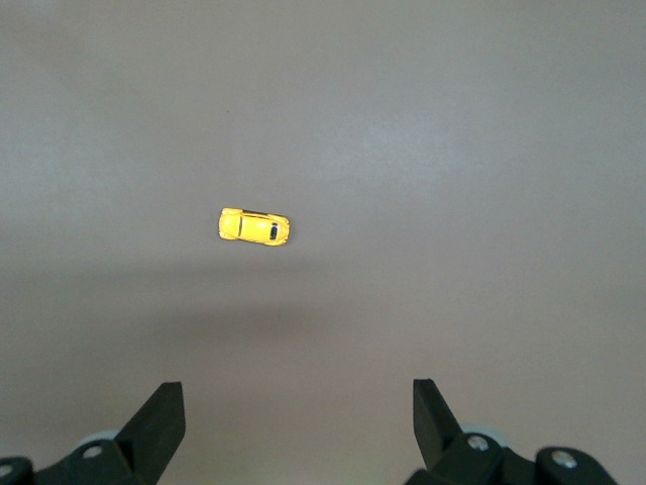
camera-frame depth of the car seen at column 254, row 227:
56.3 cm.
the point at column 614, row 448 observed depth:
63.8 cm.
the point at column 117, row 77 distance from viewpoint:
58.0 cm.
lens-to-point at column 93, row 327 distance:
62.8 cm.
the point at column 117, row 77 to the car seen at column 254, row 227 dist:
30.9 cm.
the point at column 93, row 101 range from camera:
58.5 cm.
